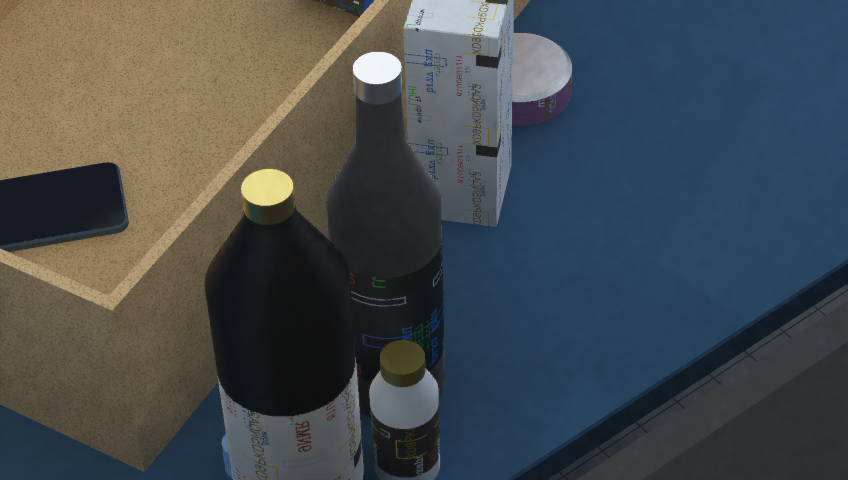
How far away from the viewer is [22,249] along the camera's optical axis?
1551 mm

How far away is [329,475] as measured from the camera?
4.248 feet

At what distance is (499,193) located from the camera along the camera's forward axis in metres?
1.554

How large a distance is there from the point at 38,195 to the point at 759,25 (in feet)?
2.056

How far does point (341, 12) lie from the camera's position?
174.3 centimetres

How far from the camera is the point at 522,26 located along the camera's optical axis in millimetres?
1729

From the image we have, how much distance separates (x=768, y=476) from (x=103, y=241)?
0.658 metres

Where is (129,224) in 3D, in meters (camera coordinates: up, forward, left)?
(0.012, 1.570, 0.230)

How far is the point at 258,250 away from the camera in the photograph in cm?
116.8

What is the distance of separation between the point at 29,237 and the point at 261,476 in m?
0.363

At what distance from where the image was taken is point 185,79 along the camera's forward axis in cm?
168.6

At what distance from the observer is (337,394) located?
124.8 centimetres

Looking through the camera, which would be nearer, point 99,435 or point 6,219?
point 99,435

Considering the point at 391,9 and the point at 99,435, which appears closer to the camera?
the point at 99,435

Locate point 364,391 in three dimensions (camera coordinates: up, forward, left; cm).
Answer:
(-10.7, 141.7, 4.2)

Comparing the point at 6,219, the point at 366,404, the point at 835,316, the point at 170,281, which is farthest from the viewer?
the point at 6,219

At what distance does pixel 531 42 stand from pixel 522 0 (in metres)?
0.087
